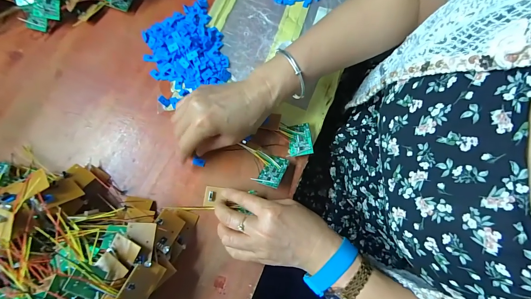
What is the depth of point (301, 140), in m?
0.362
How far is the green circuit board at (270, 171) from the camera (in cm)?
35.2
